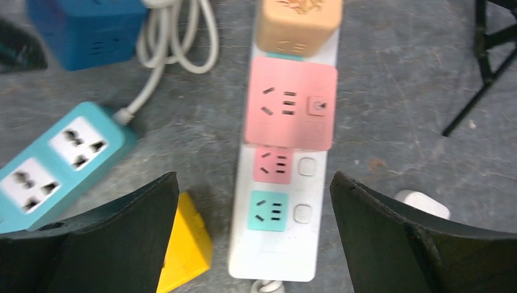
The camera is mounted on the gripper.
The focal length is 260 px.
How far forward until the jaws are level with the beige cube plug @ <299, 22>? 3.9 in.
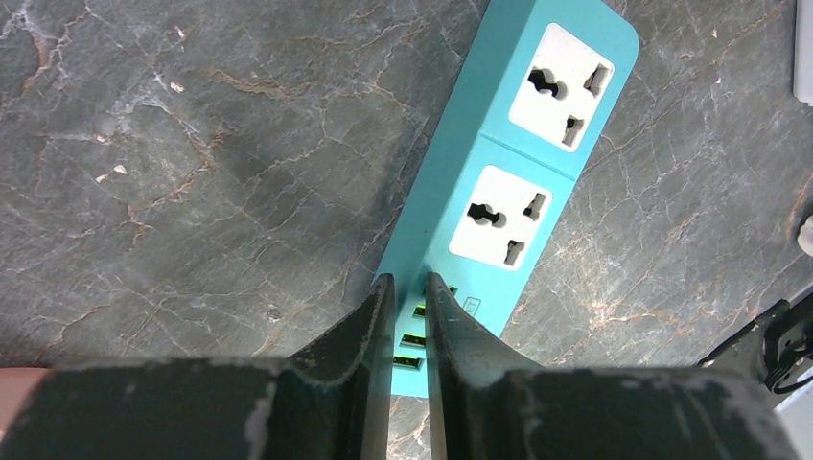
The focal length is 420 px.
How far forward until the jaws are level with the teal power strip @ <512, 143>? 1.2 in.
